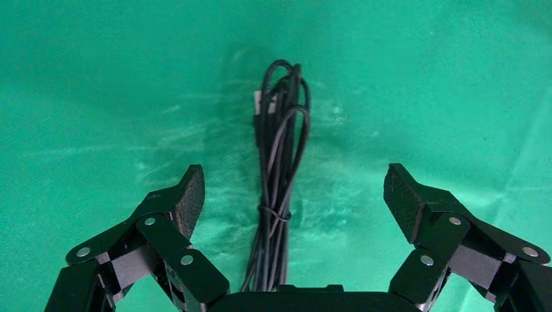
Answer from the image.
1. Which is nearer in depth, the surface at 448,247 or the surface at 94,208? Reply in plain English.
From the camera's viewpoint, the closer of the surface at 448,247 and the surface at 94,208 is the surface at 448,247.
2. Looking at this photo, is the surface at 49,51 farther from the camera than the surface at 334,277? Write 1 for yes and 0 for no.
0
3. What distance is there between the surface at 334,277 and the surface at 448,247? Use centimeters. Reply in plain English.
The vector from the surface at 334,277 to the surface at 448,247 has a length of 12.0 centimeters.
